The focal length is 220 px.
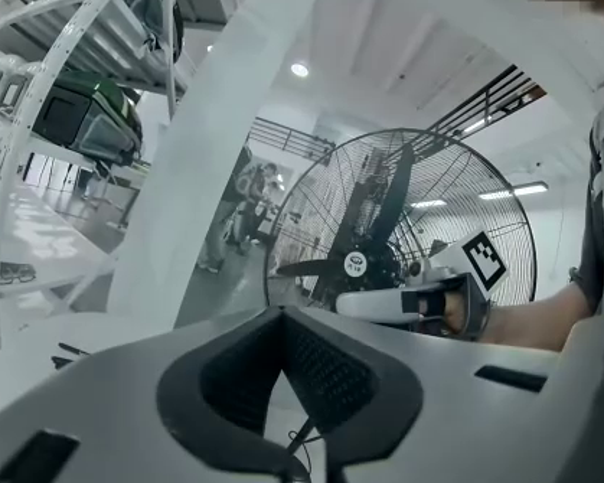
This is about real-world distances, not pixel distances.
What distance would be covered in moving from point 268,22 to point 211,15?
355mm

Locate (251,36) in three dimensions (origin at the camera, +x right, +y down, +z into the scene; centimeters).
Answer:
(-18.3, -79.2, 60.1)

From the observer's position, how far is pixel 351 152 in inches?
25.65

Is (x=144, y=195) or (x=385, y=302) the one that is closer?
(x=385, y=302)

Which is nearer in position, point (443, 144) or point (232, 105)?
point (443, 144)

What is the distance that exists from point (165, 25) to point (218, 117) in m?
0.367

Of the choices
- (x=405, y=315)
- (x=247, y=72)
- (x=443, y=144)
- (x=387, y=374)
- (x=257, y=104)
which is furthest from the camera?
(x=257, y=104)

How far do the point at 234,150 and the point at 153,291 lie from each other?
2.072 ft

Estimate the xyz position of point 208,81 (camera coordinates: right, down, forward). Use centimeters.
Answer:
(-33.8, -57.6, 60.9)

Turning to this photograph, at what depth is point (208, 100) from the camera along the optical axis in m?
0.620

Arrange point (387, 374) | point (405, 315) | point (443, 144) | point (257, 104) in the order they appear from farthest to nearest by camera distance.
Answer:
point (257, 104)
point (443, 144)
point (405, 315)
point (387, 374)

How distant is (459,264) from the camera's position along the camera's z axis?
0.217 meters

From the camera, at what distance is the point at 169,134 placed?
0.624 m

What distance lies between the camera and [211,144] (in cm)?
66.4

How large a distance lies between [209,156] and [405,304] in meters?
0.725

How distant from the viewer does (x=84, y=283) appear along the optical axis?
570 mm

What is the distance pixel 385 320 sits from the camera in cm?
19.7

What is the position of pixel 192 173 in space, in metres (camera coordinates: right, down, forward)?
(-0.373, -0.222, 0.657)

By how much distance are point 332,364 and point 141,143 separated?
0.969m

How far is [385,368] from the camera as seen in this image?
6.3 cm

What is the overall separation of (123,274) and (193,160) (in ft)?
1.652

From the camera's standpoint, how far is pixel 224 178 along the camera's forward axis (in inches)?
32.82

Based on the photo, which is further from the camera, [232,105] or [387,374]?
[232,105]
